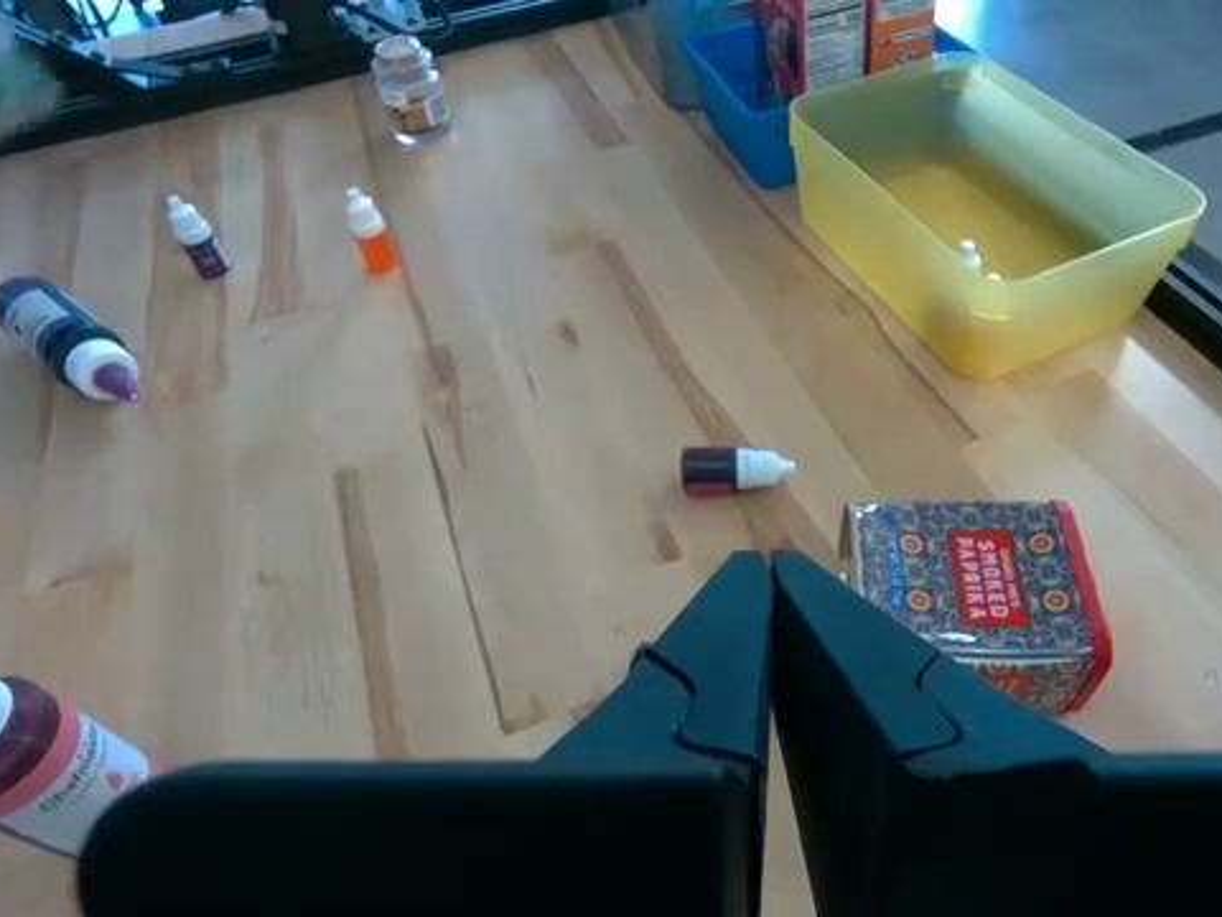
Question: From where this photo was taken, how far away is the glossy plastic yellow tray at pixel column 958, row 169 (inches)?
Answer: About 20 in from the camera.

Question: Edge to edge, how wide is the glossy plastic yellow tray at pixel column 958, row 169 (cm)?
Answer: My estimate is 21 cm.

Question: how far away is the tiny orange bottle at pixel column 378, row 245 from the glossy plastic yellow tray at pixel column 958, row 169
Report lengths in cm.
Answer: Close to 35 cm.

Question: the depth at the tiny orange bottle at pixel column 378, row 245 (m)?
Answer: The camera is 0.47 m from the tiny orange bottle at pixel column 378, row 245.

